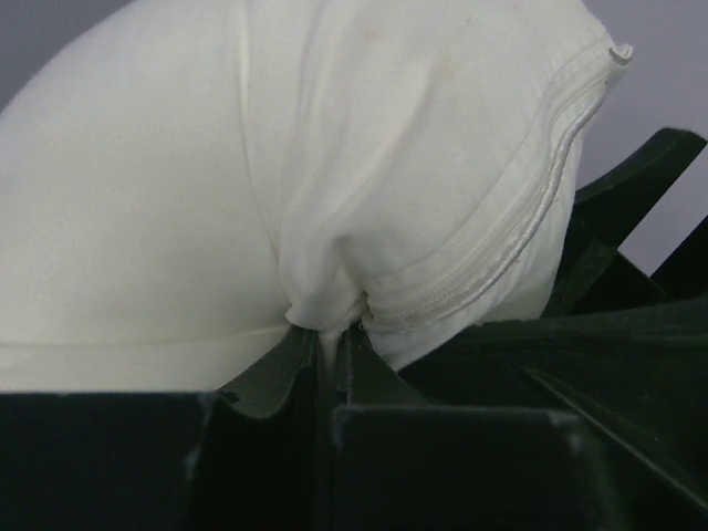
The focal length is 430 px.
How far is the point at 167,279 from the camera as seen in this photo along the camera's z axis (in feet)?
0.431

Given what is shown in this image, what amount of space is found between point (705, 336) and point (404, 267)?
0.217 ft

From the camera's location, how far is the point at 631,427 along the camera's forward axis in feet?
0.313

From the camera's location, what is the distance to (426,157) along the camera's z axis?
0.112 metres

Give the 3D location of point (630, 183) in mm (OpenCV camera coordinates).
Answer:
(107, -33, 166)

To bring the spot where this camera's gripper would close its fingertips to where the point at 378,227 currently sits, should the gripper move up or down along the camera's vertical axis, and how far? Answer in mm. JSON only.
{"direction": "up", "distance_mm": 28}

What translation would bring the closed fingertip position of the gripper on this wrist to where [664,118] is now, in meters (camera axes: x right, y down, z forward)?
(0.349, -0.182, 0.321)

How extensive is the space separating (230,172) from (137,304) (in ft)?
0.163

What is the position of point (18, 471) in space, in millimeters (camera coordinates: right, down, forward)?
(-23, 14, 30)

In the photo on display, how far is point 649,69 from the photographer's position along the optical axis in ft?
1.493

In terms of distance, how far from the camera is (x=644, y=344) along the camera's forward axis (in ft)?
0.291

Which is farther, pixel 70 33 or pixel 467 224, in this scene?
pixel 70 33

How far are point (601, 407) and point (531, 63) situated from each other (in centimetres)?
8.9

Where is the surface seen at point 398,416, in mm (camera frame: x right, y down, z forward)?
(3, 11, 32)

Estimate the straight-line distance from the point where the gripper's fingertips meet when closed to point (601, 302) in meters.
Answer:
0.111

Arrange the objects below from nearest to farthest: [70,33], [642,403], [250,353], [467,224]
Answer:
[642,403] < [467,224] < [250,353] < [70,33]

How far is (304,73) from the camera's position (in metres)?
0.120

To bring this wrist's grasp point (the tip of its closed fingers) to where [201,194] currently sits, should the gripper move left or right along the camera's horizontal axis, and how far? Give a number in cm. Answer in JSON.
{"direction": "left", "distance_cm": 3.9}

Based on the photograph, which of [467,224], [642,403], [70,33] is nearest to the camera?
[642,403]

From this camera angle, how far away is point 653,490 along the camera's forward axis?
9.5cm

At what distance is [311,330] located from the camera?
12.0 cm

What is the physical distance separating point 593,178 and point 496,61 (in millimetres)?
510

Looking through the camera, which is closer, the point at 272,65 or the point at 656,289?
the point at 272,65

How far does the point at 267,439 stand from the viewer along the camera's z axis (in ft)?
0.153

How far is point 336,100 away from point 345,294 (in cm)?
5.4
